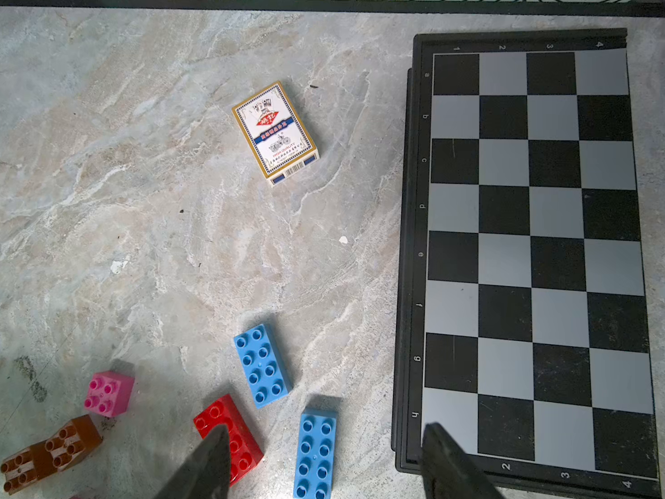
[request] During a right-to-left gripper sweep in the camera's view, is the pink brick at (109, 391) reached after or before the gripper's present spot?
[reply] After
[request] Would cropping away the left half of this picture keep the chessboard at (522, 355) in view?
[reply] Yes
